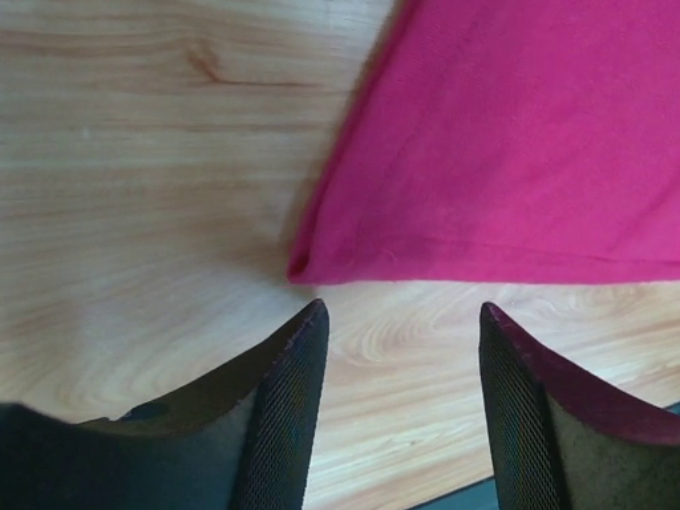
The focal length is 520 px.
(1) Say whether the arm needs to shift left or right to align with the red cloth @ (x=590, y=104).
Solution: Right
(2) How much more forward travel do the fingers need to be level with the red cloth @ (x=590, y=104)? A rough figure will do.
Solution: 5 cm
